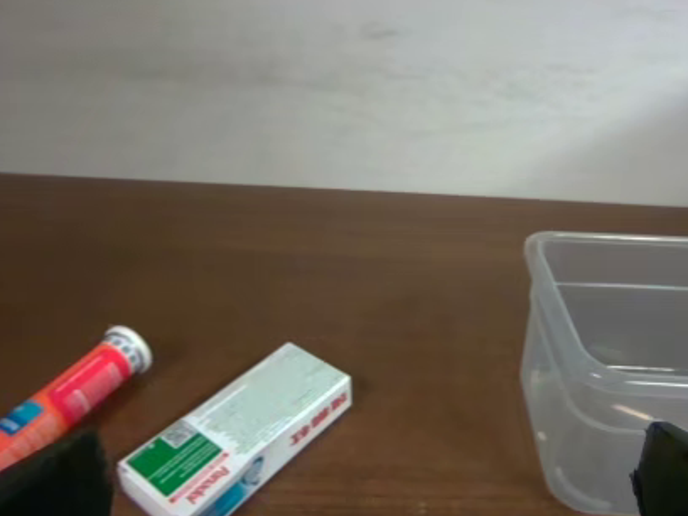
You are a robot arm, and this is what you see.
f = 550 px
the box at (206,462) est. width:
5 centimeters
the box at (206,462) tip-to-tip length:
12 centimeters
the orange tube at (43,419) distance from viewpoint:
29 centimeters
